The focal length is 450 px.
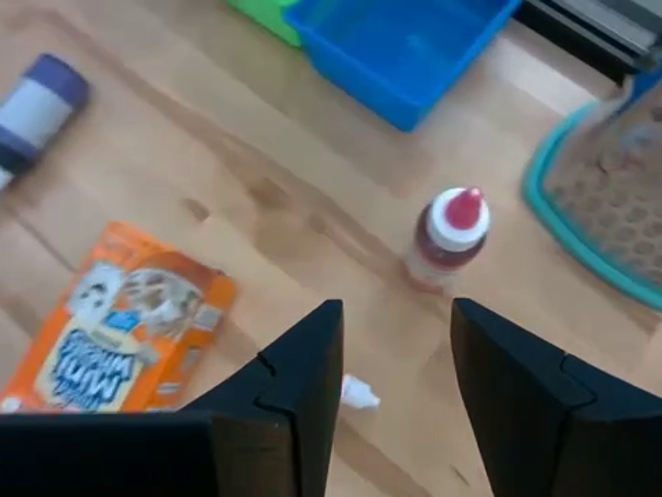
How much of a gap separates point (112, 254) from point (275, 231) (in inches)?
3.81

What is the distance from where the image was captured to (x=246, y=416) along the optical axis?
0.059 metres

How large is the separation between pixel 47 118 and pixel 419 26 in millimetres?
274

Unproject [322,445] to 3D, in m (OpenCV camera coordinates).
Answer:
(-0.001, 0.035, 0.080)

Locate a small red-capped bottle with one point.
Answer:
(450, 235)

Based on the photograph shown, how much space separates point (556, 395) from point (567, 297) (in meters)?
0.251

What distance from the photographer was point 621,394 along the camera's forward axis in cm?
5.9

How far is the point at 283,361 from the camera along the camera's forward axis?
0.075m

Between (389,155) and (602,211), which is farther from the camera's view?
(389,155)

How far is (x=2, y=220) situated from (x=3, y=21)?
0.555 ft

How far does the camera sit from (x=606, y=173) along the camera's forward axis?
0.762ft

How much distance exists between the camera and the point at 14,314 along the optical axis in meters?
0.297

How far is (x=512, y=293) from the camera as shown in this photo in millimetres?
282

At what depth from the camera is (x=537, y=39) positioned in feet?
1.111

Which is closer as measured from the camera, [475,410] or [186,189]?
[475,410]

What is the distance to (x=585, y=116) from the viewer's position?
29.0cm

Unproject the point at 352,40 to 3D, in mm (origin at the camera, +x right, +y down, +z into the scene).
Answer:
(17, -159, 342)

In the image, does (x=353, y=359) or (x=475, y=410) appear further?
(x=353, y=359)
